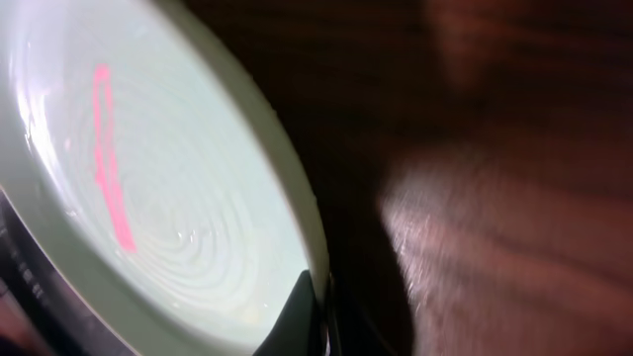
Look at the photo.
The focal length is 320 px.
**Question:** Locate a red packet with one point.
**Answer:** No red packet in view, so I can't say.

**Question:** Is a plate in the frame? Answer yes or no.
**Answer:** Yes.

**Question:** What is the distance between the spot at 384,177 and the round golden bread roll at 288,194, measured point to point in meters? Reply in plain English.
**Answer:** This photo doesn't show any round golden bread roll.

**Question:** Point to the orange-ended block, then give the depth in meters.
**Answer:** I can't tell, because I don't see any orange-ended block.

